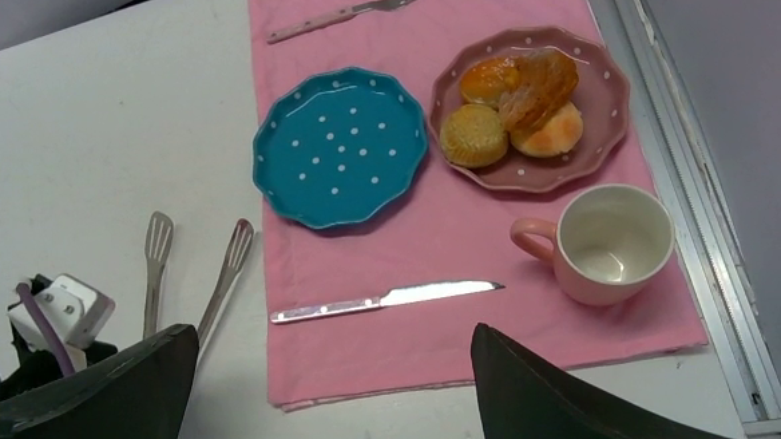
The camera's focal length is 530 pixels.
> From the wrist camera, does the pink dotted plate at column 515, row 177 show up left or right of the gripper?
Right.
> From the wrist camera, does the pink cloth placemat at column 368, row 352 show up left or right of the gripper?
Right.
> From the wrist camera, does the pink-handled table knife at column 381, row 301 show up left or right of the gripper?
Right.
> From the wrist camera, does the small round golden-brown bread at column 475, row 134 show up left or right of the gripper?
Right.
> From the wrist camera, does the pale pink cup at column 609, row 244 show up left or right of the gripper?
Right.
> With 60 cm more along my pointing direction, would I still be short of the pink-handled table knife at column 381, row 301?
Nope.
